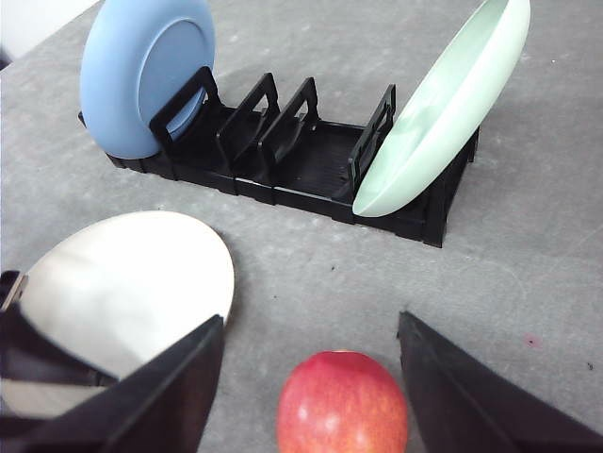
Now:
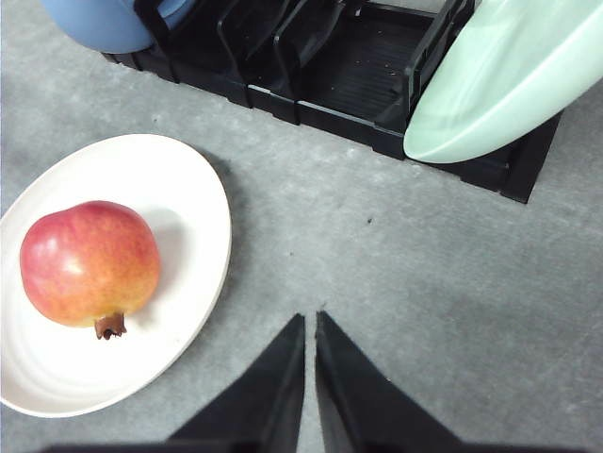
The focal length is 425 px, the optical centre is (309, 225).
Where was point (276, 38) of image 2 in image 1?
[259, 143]
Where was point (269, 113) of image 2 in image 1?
[252, 198]
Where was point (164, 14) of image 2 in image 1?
[170, 130]
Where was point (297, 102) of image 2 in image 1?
[273, 188]
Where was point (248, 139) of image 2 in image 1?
[236, 217]
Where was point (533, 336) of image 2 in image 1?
[455, 336]
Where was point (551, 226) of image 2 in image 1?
[459, 261]
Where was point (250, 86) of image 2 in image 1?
[237, 179]
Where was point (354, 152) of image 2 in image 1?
[318, 221]
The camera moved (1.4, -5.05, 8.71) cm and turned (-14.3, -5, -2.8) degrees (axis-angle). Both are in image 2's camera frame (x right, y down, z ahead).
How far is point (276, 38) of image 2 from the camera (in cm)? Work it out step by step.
In image 1: (259, 143)
Lens distortion: small
Corrected for the turn = (259, 143) rotated by (14.3, 5, 2.8) degrees = (301, 24)
Disparity in x = 301 - 276 = 25 px
Pixels from centre = 301 - 309 = -8 px
Depth = (focal length × move right - pixels from centre × move ahead) / disparity = (425 × 1.4 - (-8) × 8.71) / 25 = (595 - (-69.68)) / 25 = 664.68 / 25 = 26.6 cm
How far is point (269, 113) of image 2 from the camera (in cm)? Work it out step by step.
In image 1: (252, 198)
Lens distortion: small
Corrected for the turn = (252, 198) rotated by (14.3, 5, 2.8) degrees = (292, 86)
Disparity in y = 86 - 113 = -27 px
Pixels from centre = 86 - 225 = -139 px
Depth = (focal length × move down - pixels from centre × move ahead) / disparity = (425 × (-5.05) - (-139) × 8.71) / (-27) = (-2146.25 - (-1210.69)) / (-27) = -935.56 / (-27) = 34.7 cm
